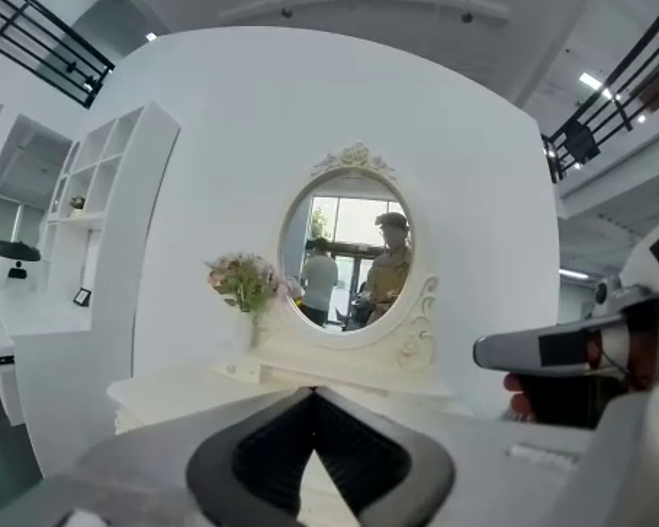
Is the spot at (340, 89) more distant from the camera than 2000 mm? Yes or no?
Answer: No.
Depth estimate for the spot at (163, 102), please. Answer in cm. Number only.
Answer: 105.6
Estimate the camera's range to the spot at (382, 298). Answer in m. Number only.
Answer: 0.708
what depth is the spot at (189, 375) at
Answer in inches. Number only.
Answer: 21.0
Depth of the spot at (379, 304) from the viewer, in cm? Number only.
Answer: 70.7
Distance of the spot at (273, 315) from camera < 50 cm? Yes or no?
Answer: No.
